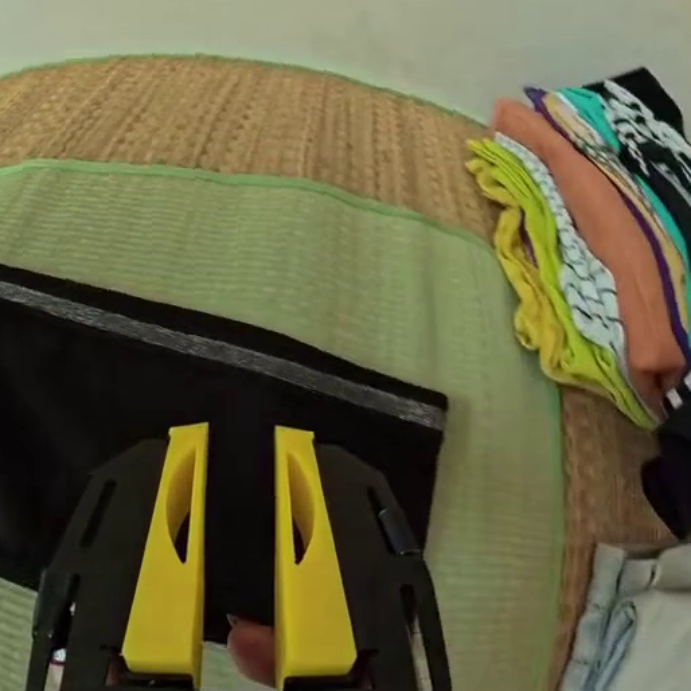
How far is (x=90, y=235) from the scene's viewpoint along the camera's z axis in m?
0.21

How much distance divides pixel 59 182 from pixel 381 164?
266 millimetres

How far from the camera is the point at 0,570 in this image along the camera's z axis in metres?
0.10

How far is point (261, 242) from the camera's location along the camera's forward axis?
0.24m

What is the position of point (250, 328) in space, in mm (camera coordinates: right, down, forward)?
(-51, -10, 203)

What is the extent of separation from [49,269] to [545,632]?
38.7 cm

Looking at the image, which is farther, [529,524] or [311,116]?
[311,116]

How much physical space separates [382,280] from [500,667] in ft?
0.80

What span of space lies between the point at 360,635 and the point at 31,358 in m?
0.21

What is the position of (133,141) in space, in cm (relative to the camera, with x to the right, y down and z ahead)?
(-16.3, -18.6, 27.1)

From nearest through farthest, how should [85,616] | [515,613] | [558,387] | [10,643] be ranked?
[85,616] < [10,643] < [515,613] < [558,387]

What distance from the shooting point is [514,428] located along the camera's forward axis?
0.23 metres

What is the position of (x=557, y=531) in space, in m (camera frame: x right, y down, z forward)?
(0.142, 0.105, 0.207)

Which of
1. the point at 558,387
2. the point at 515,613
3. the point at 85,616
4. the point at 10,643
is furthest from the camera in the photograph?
the point at 558,387

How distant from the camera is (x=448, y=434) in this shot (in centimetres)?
21.1

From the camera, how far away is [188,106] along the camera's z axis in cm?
31.2

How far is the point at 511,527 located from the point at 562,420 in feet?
0.31

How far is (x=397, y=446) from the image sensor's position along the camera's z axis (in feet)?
0.63

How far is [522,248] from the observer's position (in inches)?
12.07

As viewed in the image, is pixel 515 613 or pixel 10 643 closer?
pixel 10 643

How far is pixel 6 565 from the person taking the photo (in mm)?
106

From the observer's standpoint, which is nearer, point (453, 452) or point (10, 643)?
point (10, 643)

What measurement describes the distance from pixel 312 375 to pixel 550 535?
17.8 cm
